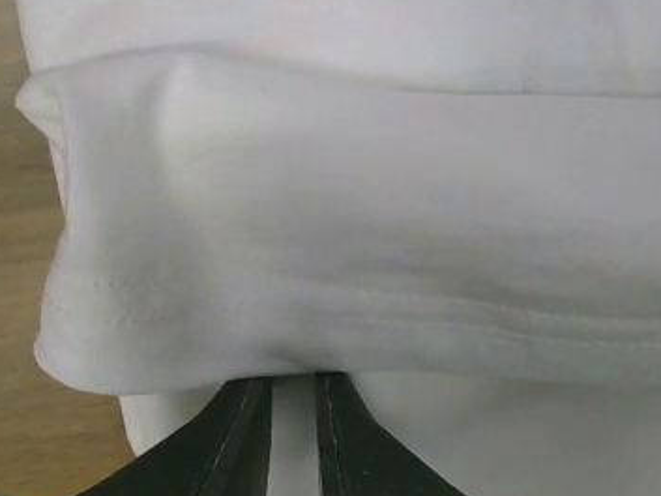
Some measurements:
(1) Does the surface at x=25, y=208 lie beyond 300 mm of the camera? Yes or no?
Solution: No.
(2) the depth at the surface at x=504, y=313? Use millimeters. Roughly is fine.
Solution: 134
(3) Estimate how far the surface at x=25, y=208 lies from the surface at x=141, y=264 in the physical scene. Use millimeters. Roughly is fine.
Solution: 33
(4) For this image, determine the depth of the surface at x=141, y=264. Use millimeters. Roughly is fine.
Solution: 127
